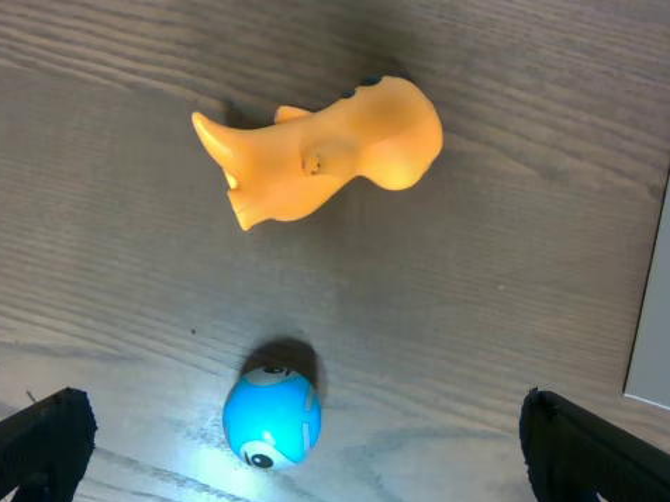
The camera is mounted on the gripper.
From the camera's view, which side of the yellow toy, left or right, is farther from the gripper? Right
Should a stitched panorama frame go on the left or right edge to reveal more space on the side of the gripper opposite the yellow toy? Left
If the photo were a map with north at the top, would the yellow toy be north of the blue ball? Yes
